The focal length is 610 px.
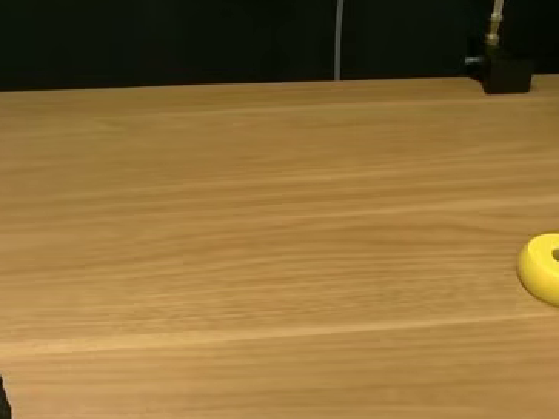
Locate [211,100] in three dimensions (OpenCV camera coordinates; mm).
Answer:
(-64, -103, 567)

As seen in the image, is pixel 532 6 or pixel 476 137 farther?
pixel 532 6

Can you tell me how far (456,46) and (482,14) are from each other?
46mm

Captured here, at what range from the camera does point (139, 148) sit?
1.593 ft

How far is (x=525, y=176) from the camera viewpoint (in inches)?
17.57

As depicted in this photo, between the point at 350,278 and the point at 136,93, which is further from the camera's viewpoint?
the point at 136,93

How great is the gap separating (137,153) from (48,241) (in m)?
0.122

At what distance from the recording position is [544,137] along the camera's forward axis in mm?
501

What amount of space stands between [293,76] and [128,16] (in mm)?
197

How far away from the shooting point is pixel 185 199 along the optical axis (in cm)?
42.2

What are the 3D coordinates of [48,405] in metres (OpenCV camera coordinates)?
(-0.104, 0.089, 0.275)

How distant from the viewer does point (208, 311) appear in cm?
32.6

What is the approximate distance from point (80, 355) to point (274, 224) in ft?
0.485

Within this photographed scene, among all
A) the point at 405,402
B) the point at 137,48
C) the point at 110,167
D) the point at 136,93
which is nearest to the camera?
the point at 405,402

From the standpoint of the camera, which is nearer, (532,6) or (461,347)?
(461,347)

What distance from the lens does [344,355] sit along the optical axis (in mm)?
300

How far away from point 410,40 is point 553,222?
361 mm

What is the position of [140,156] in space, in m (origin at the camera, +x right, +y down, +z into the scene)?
(-0.109, -0.042, 0.475)

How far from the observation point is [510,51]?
1.995ft

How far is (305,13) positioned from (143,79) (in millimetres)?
200

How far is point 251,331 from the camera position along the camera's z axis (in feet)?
1.029

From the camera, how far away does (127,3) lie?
64.5 cm

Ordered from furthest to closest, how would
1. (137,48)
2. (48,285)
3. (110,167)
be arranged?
(137,48) → (110,167) → (48,285)
